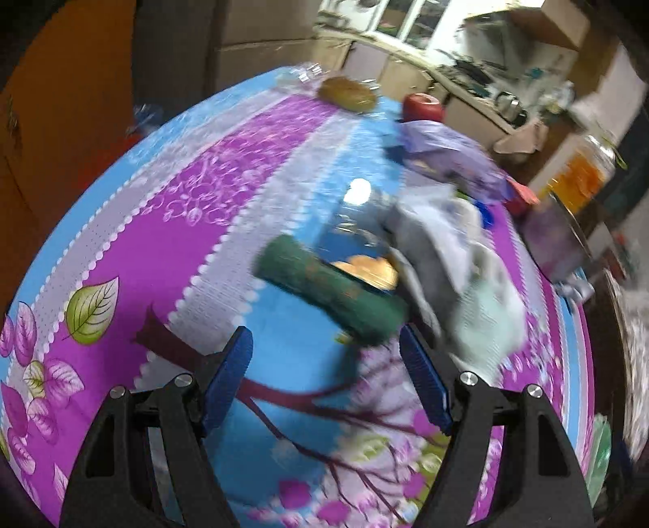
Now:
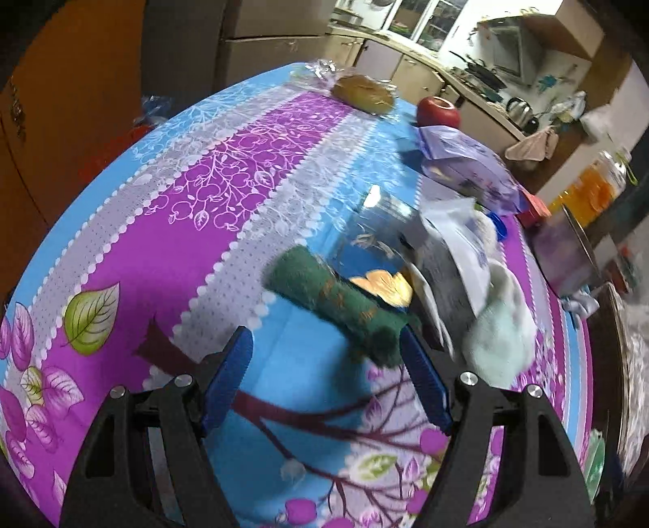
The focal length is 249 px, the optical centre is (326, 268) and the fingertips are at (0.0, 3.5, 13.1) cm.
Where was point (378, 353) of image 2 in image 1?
[364, 334]
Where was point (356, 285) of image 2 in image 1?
[340, 270]
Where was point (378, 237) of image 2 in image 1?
[360, 225]
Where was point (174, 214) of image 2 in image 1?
[169, 212]
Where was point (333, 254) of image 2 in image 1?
[317, 243]
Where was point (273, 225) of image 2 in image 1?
[262, 218]
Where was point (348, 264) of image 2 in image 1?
[332, 250]
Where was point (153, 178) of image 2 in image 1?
[148, 181]
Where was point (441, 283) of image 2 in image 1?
[423, 265]
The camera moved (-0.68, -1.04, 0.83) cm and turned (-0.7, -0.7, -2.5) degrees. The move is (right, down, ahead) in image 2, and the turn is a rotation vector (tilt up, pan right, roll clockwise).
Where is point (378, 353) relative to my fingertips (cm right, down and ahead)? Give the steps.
In image 1: (364, 334)
Lens distortion: too large to triangulate
Depth by eye ≈ 13.0 cm
Right of the camera ≈ 2.8 cm
Down from the camera ≈ 4.7 cm
From the fingertips = (right, down, depth) − fingertips = (2.8, 4.7, 13.0) − (0.0, 3.5, 13.1) = (2.8, 1.2, -0.1) cm
Would closing now pinch that exact spot? maybe
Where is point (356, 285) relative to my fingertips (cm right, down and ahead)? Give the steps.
In image 1: (340, 270)
Lens distortion: small
With the camera's turn undone = (340, 270) rotated by (0.7, 0.7, 2.5) degrees = (343, 268)
Disparity in y = 268 − 285 = -17 px
Pixels from centre = 268 − 268 = 0 px
Depth = (focal length × move down − pixels from centre × move ahead) / disparity = (249 × (-1.04) − 0 × 0.83) / (-17) = (-258.96 − 0) / (-17) = -258.96 / (-17) = 15.2 cm
Right of the camera = (x − centre x) × depth / focal length = (356 − 326) × 15.2 / 249 = 1.8 cm
Down from the camera = (y − centre y) × depth / focal length = (285 − 268) × 15.2 / 249 = 1.0 cm
From the fingertips = (right, down, depth) − fingertips = (1.8, 1.0, 15.2) − (0.0, 3.5, 13.1) = (1.8, -2.5, 2.1) cm
Would closing now pinch that exact spot? no
